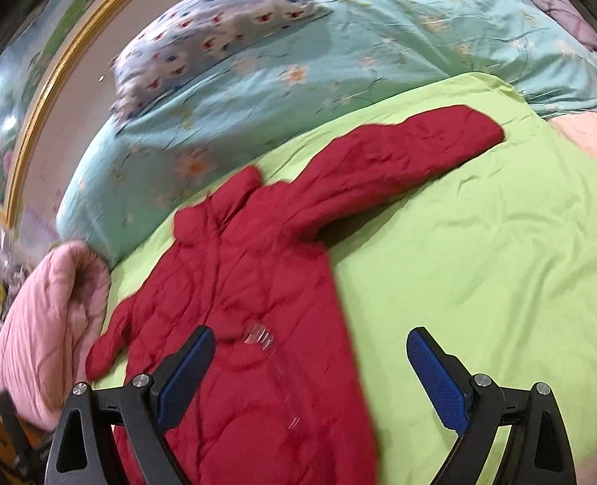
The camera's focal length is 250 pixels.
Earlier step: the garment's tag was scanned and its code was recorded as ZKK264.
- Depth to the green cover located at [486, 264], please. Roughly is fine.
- The green cover located at [486, 264] is at a depth of 20 cm.
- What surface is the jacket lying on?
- It is lying on a bed with a light green sheet.
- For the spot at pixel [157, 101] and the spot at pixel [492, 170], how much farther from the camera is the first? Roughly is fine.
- The camera's distance to the spot at pixel [157, 101] is greater than its distance to the spot at pixel [492, 170] by 17 cm.
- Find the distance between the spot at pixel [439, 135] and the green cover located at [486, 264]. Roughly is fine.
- Measured point to point, the spot at pixel [439, 135] and the green cover located at [486, 264] are 23 cm apart.
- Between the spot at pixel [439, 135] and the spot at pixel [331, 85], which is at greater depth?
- Between the spot at pixel [439, 135] and the spot at pixel [331, 85], the more distant from the lens is the spot at pixel [331, 85].
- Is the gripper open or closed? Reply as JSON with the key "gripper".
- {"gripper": "open"}
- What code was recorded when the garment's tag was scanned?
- The recorded code was ZKK264.
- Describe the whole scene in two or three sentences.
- A red quilted jacket is spread out with one sleeve stretched to the side. Around it are floral bedding, a patterned pillow and a bundled pink padded item, with part of a gold-coloured frame at the left. Two black gripper fingers with blue pads reach in from the bottom of the view.
